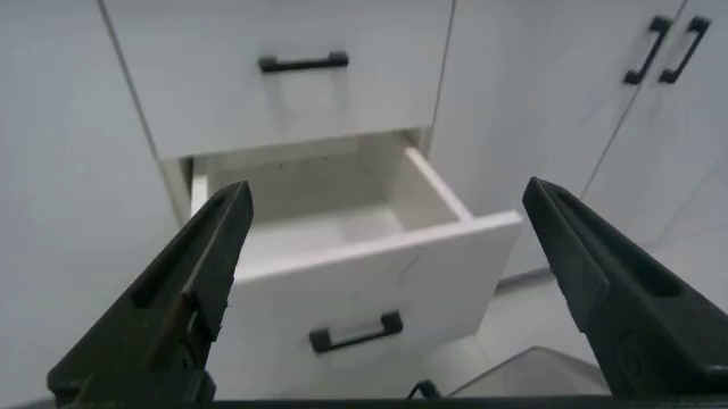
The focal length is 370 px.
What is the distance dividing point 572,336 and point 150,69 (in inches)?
40.63

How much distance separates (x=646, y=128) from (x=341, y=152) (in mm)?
604

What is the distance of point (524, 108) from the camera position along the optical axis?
1.930 feet

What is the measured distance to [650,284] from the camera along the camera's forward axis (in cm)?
8.1

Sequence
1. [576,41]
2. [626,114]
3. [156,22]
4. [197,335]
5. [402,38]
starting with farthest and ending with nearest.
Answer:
[626,114] > [576,41] > [402,38] > [156,22] > [197,335]

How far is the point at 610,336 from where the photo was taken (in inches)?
3.25

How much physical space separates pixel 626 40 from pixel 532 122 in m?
0.18

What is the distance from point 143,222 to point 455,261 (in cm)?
39.9

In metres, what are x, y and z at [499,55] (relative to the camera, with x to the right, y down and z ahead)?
(0.192, -0.209, 0.507)

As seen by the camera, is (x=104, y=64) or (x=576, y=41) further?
(x=576, y=41)

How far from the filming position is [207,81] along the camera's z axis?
40.8cm

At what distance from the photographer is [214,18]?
0.37m

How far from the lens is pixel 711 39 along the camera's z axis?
2.074 feet

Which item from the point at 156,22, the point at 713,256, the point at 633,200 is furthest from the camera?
the point at 713,256

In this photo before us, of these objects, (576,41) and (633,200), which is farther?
(633,200)

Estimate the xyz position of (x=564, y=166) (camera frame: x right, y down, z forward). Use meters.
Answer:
(0.395, -0.079, 0.714)

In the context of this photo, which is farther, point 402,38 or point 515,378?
point 515,378

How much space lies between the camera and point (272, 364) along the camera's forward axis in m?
0.40

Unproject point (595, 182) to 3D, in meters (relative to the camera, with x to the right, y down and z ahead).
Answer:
(0.496, -0.053, 0.777)

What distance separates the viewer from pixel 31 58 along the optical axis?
34.5 centimetres

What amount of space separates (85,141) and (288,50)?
0.24 metres

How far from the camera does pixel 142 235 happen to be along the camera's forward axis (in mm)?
500

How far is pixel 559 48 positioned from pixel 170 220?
601mm
